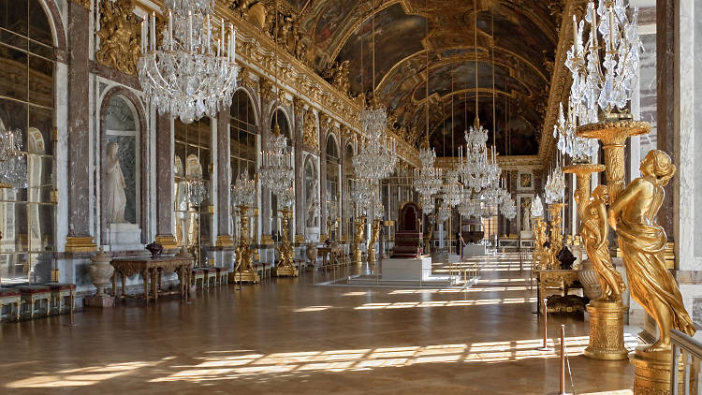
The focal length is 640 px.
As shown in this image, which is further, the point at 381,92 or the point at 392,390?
the point at 381,92

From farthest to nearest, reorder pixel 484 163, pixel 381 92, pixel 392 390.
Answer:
pixel 381 92 > pixel 484 163 > pixel 392 390

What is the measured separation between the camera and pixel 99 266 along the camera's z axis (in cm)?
1082

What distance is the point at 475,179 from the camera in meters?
17.5

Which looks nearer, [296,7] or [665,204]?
[665,204]

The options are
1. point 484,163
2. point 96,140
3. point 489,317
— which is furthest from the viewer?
point 484,163

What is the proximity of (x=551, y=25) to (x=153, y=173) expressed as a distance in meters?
14.7

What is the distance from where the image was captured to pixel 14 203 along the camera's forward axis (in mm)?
10000

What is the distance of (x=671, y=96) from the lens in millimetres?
6332

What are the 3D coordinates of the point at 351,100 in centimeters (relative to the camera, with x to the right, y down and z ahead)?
(2, -421, 2786)

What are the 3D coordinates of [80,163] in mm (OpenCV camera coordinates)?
(-4705, -595, 11164)

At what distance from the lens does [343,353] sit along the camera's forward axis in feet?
22.9

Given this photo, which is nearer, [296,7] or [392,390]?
[392,390]

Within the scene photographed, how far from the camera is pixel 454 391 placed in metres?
5.31

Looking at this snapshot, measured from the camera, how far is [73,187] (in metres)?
11.0

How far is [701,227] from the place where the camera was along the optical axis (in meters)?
6.07

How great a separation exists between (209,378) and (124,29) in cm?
860

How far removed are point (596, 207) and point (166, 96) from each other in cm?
514

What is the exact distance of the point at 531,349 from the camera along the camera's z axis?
7156 millimetres

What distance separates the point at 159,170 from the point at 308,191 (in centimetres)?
1056

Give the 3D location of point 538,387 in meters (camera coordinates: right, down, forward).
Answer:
(1.60, 1.61, 5.46)

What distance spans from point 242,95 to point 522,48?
14.3 metres

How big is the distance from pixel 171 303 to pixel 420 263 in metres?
7.21
